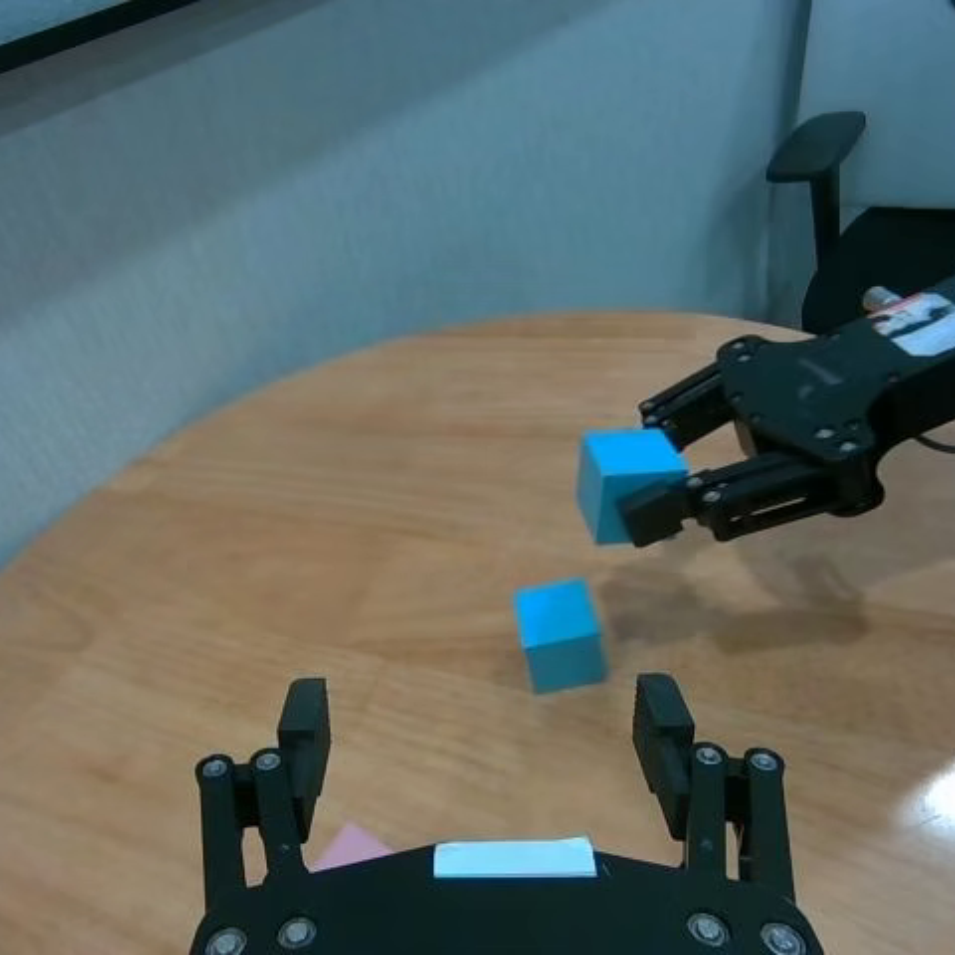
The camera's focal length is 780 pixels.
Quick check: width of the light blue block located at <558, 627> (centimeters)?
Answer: 3.0 centimeters wide.
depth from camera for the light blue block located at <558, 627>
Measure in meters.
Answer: Looks like 0.303 meters.
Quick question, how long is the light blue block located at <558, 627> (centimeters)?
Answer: That's around 4.2 centimeters.
